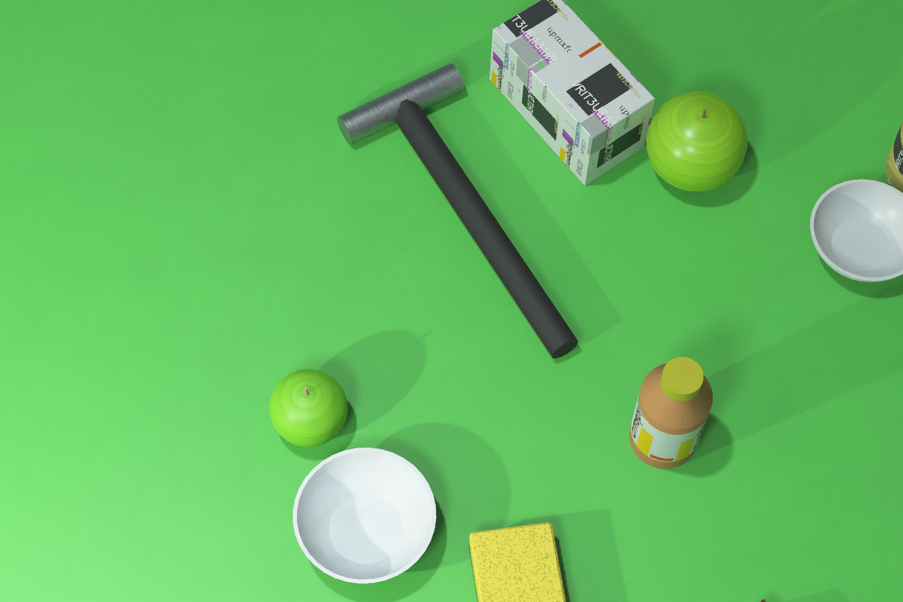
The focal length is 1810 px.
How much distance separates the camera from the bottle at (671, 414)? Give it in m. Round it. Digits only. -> 1.3
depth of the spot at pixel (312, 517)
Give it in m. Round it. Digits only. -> 1.4
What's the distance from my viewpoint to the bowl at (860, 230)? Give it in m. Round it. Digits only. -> 1.5
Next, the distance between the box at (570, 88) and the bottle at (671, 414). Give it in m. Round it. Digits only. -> 0.3
